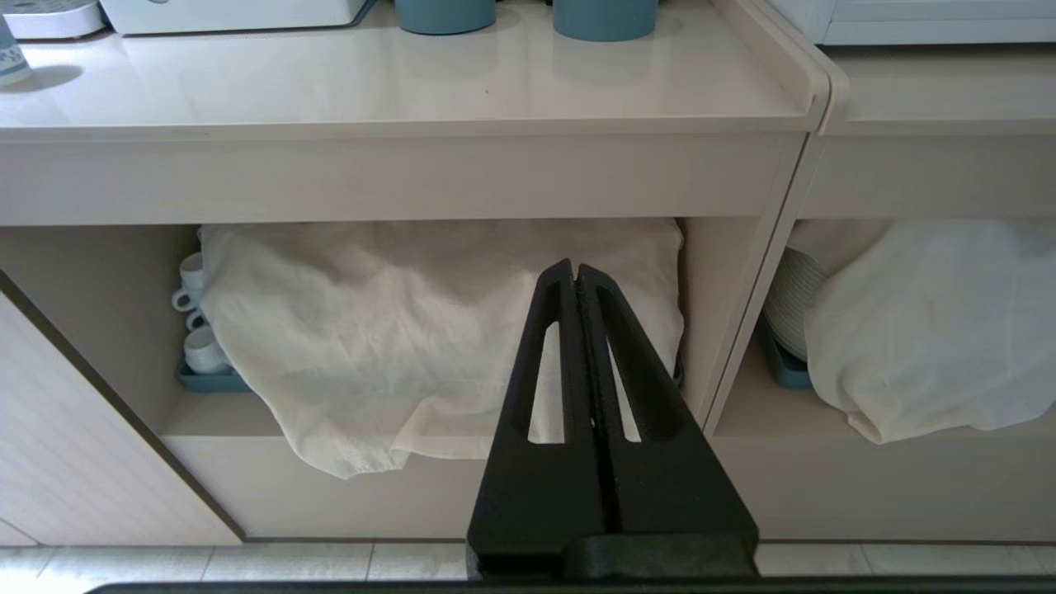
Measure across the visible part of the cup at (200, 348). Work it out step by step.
Physical size ≈ 7.4 cm
Edge pixels: (192, 332), (214, 373)
Size in pixels = √((214 − 192)² + (373 − 332)²) = 47 px
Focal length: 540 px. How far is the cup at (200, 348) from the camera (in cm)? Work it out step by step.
Distance = focal length × physical size / size in pixels = 540 × 7.4 / 47 = 85.0 cm
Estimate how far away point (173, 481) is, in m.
0.872
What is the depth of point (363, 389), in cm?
82.2
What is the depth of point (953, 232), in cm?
65.8
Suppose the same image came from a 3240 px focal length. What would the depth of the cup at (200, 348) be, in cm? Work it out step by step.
Distance = focal length × physical size / size in pixels = 3240 × 7.4 / 47 = 510.1 cm
